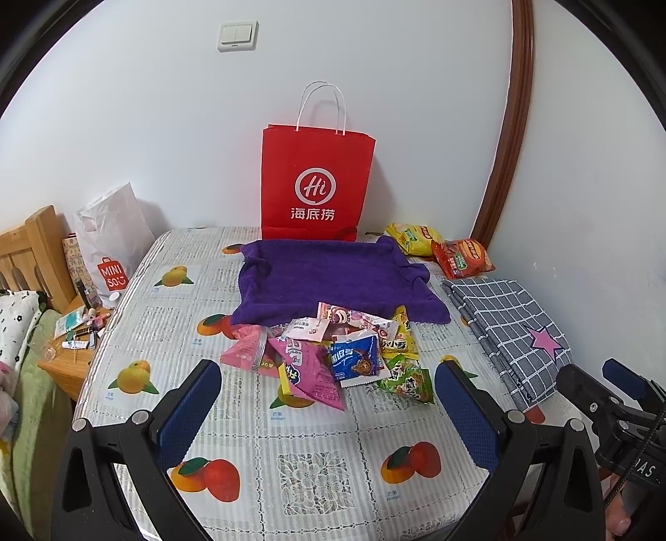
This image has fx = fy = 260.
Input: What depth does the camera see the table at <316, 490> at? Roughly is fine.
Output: 0.22 m
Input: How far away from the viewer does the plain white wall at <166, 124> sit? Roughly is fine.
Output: 0.44 m
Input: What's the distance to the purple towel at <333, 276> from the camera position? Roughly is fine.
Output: 0.52 m
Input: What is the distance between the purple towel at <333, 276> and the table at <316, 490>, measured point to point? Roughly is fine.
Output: 0.39 m
